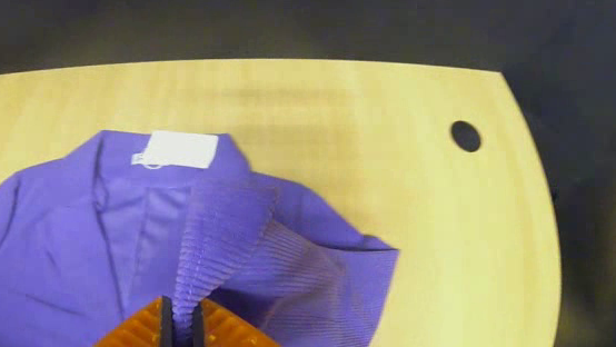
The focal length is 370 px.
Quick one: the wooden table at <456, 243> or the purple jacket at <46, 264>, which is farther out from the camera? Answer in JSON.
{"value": "wooden table"}

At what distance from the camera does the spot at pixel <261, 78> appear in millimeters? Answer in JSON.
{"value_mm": 491}

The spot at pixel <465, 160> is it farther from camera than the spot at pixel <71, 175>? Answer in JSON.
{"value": true}

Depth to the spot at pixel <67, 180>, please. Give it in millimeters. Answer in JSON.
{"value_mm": 360}

